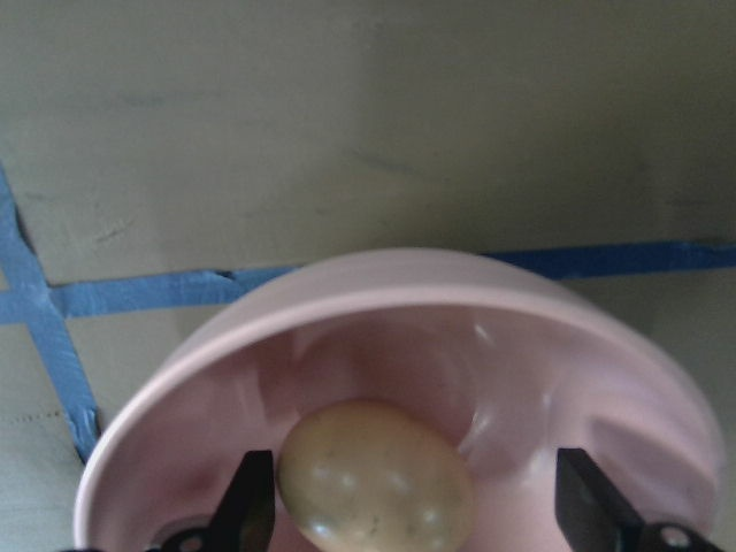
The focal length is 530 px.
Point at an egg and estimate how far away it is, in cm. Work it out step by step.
Location: (372, 482)
Edges: (277, 476), (469, 476)
Size in pixels = 469 - 277 = 192 px
Real size ≈ 4.9 cm
Distance from the camera = focal length · real size / size in pixels = 530 · 4.9 / 192 = 13.5 cm
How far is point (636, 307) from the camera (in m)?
0.154
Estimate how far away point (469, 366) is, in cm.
15.0
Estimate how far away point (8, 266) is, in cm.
13.5
